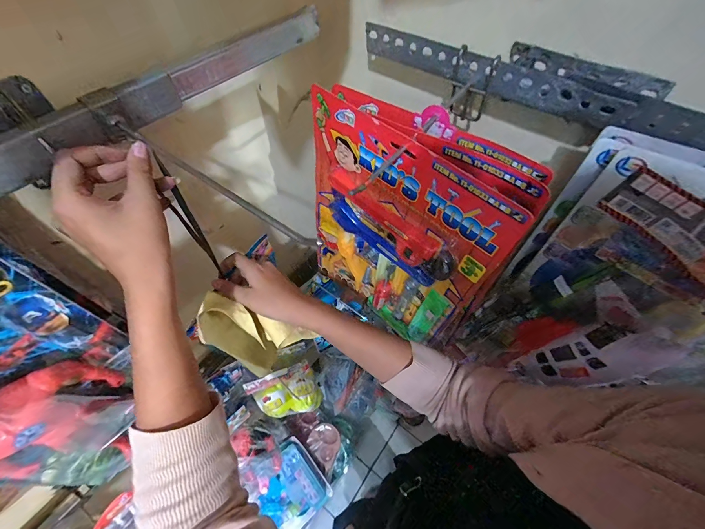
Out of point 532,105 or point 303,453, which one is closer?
point 532,105

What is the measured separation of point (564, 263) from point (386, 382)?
246 mm

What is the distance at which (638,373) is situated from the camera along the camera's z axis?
264mm

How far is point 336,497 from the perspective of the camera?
3.648ft

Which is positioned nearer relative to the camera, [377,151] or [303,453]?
[377,151]

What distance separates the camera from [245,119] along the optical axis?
1.491ft

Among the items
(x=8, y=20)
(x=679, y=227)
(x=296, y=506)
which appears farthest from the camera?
(x=296, y=506)

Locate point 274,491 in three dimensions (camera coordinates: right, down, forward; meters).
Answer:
(-0.242, 0.703, 0.951)

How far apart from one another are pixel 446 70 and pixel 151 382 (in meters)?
0.420

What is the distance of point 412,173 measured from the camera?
301mm

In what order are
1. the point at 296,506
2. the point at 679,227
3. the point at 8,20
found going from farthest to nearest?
the point at 296,506
the point at 8,20
the point at 679,227

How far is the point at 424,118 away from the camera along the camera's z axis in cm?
31.8

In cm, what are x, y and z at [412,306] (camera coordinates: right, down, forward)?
(9.1, 6.4, 47.0)

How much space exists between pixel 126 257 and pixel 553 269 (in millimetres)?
415

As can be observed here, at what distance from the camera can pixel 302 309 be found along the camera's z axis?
396 millimetres

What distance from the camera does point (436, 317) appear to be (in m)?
0.430

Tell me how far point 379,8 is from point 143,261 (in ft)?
1.348

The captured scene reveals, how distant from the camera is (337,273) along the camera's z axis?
589 millimetres

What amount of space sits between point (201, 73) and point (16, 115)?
176mm

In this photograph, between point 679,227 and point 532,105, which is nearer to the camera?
point 679,227

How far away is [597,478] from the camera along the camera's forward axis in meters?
0.197

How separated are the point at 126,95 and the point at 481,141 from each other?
32.8cm

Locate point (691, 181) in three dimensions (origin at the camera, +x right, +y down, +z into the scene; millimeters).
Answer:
(266, -65, 241)
